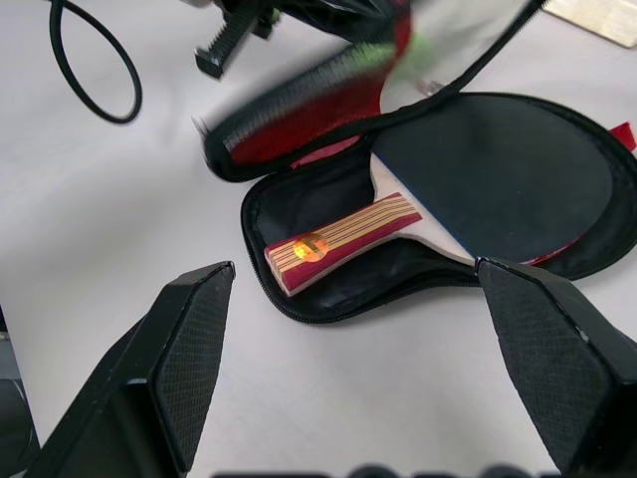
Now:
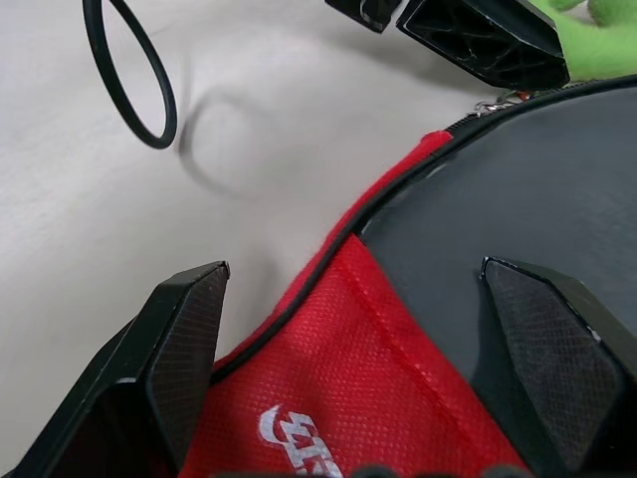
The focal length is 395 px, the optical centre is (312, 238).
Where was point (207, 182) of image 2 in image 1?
[131, 184]
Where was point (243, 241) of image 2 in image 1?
[149, 216]
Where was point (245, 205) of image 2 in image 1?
[152, 197]
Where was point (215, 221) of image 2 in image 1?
[135, 205]
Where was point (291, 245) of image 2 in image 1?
[174, 218]
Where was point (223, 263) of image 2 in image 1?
on the gripper
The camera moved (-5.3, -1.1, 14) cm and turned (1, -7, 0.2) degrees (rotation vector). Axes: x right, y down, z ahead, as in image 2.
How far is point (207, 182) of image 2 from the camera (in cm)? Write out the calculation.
Match in image 1: (131, 184)
Lens distortion: small
Without the rotation = (131, 184) rotated by (-1, 7, -0.2) degrees = (187, 194)
Shift in x = 187 − 207 = -20 px
Pixels from centre = 187 − 312 = -125 px
Depth = (focal length × move right − pixels from centre × move ahead) ÷ shift = (395 × (-5.3) − (-125) × 14) ÷ (-20) = (-2093.5 − (-1750)) ÷ (-20) = -343.5 ÷ (-20) = 17.2 cm
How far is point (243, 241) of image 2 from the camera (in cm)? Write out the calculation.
Match in image 1: (149, 216)
Lens distortion: small
Without the rotation = (149, 216) rotated by (-1, 7, -0.2) degrees = (203, 224)
Shift in x = 203 − 243 = -40 px
Pixels from centre = 203 − 312 = -109 px
Depth = (focal length × move right − pixels from centre × move ahead) ÷ shift = (395 × (-5.3) − (-109) × 14) ÷ (-40) = (-2093.5 − (-1526)) ÷ (-40) = -567.5 ÷ (-40) = 14.2 cm
